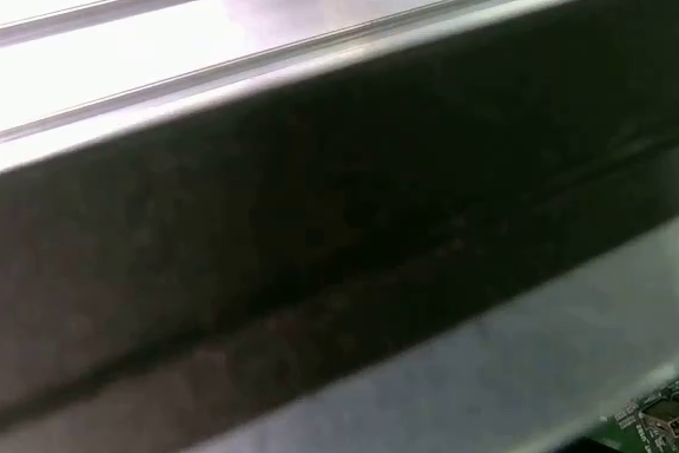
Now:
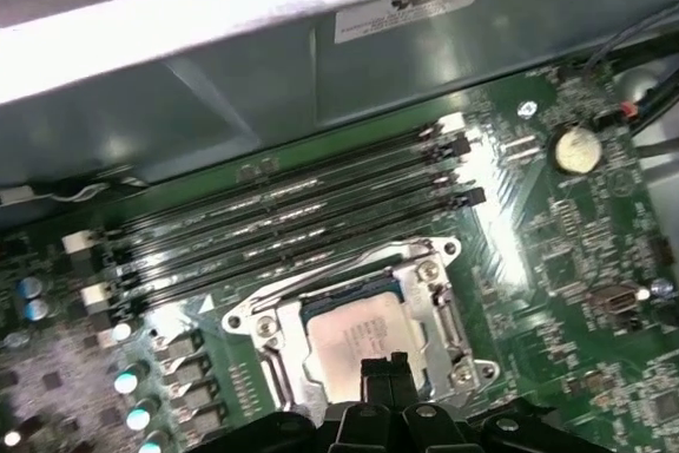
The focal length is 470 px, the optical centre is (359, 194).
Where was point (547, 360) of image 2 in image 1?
out of view
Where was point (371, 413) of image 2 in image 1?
on the gripper
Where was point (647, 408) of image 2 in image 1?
out of view
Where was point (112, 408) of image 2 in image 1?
out of view
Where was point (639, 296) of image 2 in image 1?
out of view
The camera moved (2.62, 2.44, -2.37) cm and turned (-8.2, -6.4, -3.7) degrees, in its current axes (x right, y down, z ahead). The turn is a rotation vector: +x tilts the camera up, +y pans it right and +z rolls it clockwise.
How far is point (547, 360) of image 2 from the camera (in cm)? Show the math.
Same point in image 1: out of view, so can't triangulate
Depth ≈ 20.3 cm
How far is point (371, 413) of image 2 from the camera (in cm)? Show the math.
Same point in image 1: it moves with the camera, so can't triangulate
Depth ≈ 10.8 cm
